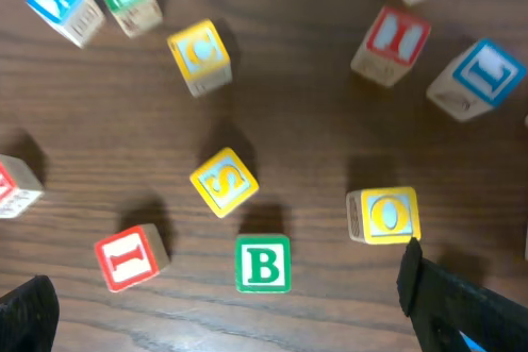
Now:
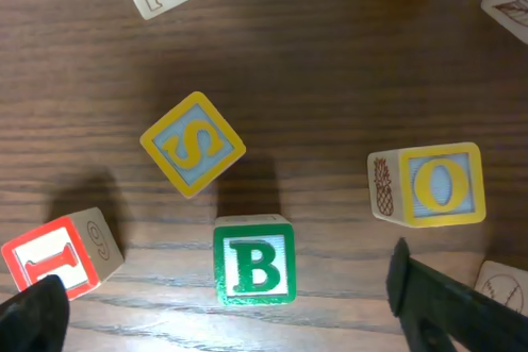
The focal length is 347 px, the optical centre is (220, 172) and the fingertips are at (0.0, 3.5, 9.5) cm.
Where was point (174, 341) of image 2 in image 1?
[203, 325]
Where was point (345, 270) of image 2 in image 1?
[330, 277]
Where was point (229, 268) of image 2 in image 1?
[245, 266]
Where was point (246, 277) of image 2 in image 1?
[256, 272]
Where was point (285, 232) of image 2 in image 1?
[284, 242]
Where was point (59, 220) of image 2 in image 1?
[132, 228]
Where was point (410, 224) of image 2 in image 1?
[368, 241]
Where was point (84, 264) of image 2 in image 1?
[149, 258]
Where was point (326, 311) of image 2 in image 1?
[316, 307]
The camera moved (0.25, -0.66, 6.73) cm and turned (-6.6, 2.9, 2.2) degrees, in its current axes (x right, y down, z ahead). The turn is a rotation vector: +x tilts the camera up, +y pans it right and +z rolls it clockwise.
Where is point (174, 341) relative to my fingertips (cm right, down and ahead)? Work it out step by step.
Same point in image 1: (203, 325)
Lens distortion: small
Corrected for the turn = (203, 325) rotated by (6.6, -2.9, -2.2) degrees = (191, 281)
Shift in y = 281 - 341 = -60 px
Pixels from centre = 281 - 172 = 109 px
Depth = (focal length * move down - pixels from centre * move ahead) / shift = (347 * (-0.66) - 109 * 6.73) / (-60) = (-229.02 - 733.57) / (-60) = -962.59 / (-60) = 16.0 cm
Right of the camera = (x - centre x) * depth / focal length = (174 - 220) * 16.0 / 347 = -2.1 cm
Down from the camera = (y - centre y) * depth / focal length = (341 - 172) * 16.0 / 347 = 7.8 cm
Offset = (right, down, depth) - fingertips = (-2.1, 7.8, 16.0) - (0.0, 3.5, 9.5) = (-2.1, 4.3, 6.5) cm
Between the fingers? no
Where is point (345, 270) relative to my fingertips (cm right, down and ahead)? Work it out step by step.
Same point in image 1: (330, 277)
Lens distortion: small
Corrected for the turn = (330, 277) rotated by (6.6, -2.9, -2.2) degrees = (311, 230)
Shift in y = 230 - 270 = -40 px
Pixels from centre = 230 - 172 = 58 px
Depth = (focal length * move down - pixels from centre * move ahead) / shift = (347 * (-0.66) - 58 * 6.73) / (-40) = (-229.02 - 390.34) / (-40) = -619.36 / (-40) = 15.5 cm
Right of the camera = (x - centre x) * depth / focal length = (345 - 220) * 15.5 / 347 = 5.6 cm
Down from the camera = (y - centre y) * depth / focal length = (270 - 172) * 15.5 / 347 = 4.4 cm
Offset = (right, down, depth) - fingertips = (5.6, 4.4, 15.5) - (0.0, 3.5, 9.5) = (5.6, 0.9, 6.0) cm
Between the fingers? no
